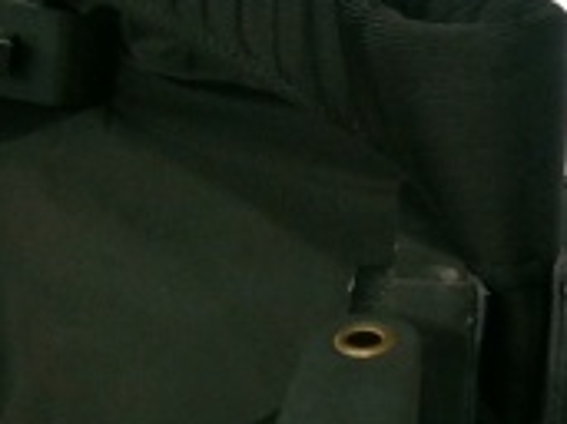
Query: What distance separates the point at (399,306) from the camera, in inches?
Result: about 3.1 inches
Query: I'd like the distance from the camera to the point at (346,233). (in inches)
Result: about 6.0 inches
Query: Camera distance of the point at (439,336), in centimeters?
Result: about 7.7 centimeters
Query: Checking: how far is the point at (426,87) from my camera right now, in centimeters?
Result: about 8.5 centimeters
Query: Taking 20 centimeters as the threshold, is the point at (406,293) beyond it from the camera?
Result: no
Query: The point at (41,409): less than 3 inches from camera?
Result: no
